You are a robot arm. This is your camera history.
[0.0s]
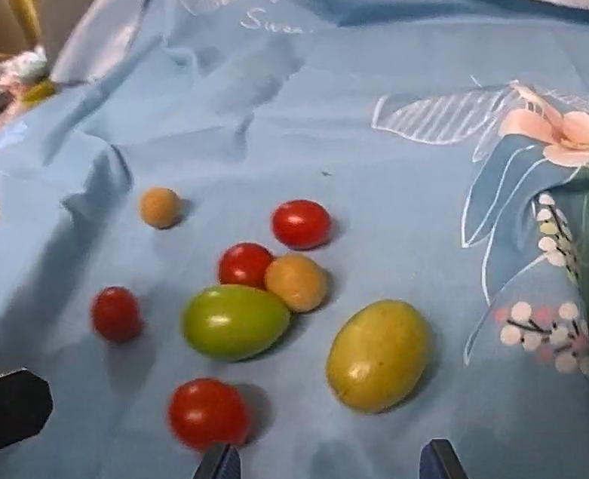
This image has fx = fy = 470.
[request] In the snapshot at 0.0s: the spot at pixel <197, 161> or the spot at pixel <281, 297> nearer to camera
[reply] The spot at pixel <281, 297>.
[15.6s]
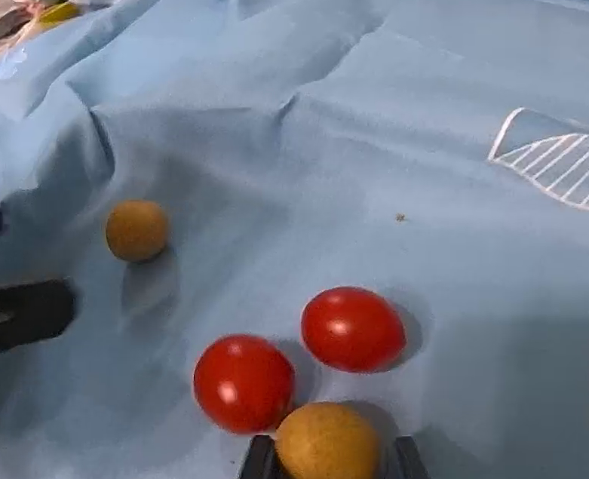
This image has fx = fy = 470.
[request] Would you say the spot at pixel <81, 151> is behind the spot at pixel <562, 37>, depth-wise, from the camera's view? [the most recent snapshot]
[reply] No.
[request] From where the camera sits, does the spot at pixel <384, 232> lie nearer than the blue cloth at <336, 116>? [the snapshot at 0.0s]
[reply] Yes.
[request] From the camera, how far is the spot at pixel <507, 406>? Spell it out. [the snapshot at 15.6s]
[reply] Twelve centimetres.
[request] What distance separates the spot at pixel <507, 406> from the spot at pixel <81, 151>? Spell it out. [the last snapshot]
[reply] Twenty-one centimetres.
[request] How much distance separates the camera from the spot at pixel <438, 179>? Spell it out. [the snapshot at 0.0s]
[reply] Twenty-six centimetres.
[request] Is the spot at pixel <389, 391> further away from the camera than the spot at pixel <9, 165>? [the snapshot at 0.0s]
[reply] No.
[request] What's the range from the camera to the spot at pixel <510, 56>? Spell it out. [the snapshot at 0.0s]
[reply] Thirty-six centimetres.
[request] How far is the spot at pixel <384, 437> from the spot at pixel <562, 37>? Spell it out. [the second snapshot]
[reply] Twenty-nine centimetres.
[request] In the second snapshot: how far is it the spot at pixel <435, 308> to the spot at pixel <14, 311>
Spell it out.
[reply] Thirteen centimetres.
